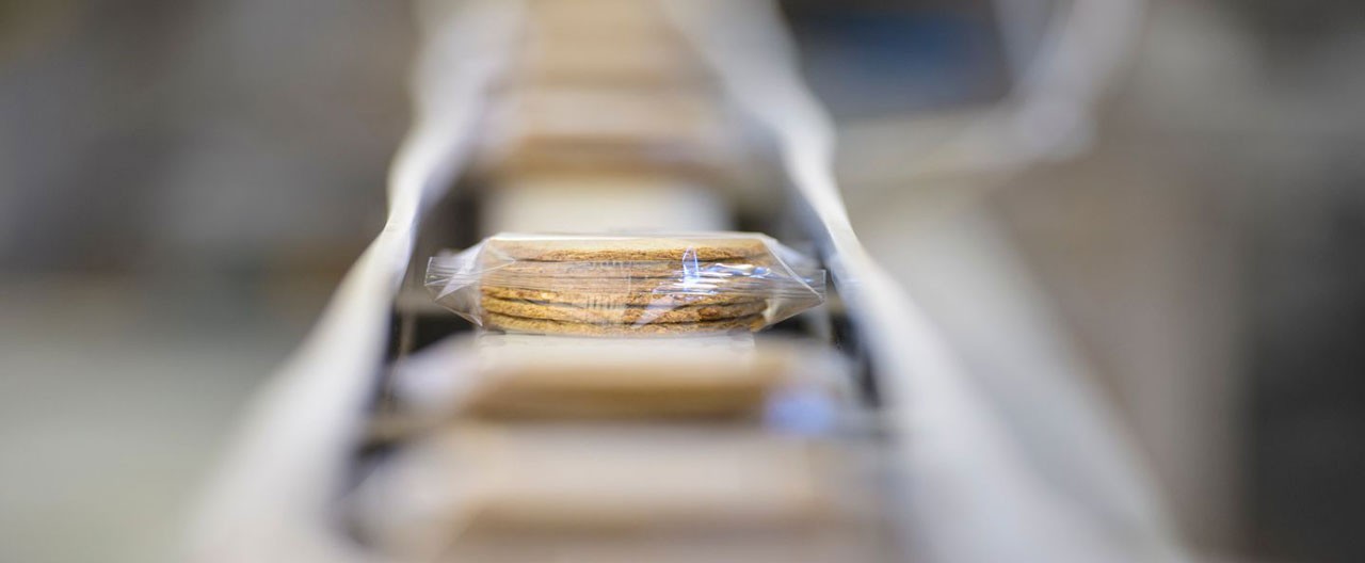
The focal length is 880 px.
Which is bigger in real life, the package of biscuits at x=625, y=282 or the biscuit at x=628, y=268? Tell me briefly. The package of biscuits is physically larger.
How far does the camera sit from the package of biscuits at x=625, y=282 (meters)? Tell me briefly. 0.227 m.
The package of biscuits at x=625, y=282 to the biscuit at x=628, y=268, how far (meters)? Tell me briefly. approx 0.004 m
